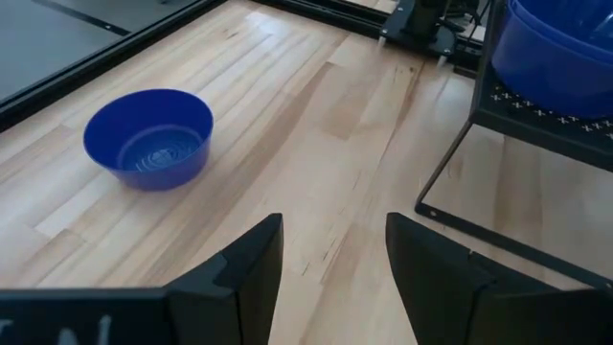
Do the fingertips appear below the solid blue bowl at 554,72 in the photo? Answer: Yes
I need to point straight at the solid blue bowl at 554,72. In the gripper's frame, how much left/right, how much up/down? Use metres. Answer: Right: 0.150m, up: 0.050m
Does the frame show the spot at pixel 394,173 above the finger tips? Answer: Yes
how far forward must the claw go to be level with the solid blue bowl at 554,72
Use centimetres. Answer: 11.6cm
